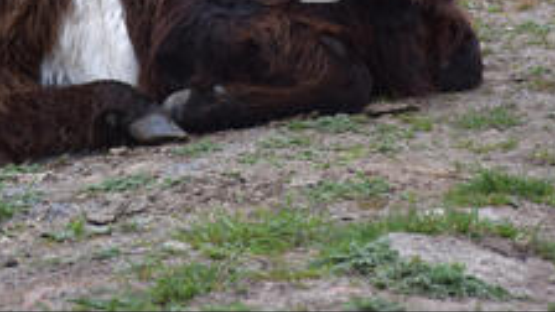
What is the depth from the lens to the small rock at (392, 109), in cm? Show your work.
Opposite edges: (364, 112), (419, 106)
True size across the view ≈ 28.3 cm
Size in the image = √((419 - 364)² + (112 - 106)²) = 55 px
Focal length ≈ 1330 px
Depth = focal length · true size / size in the image = 1330 · 28.3 / 55 = 684.3 cm
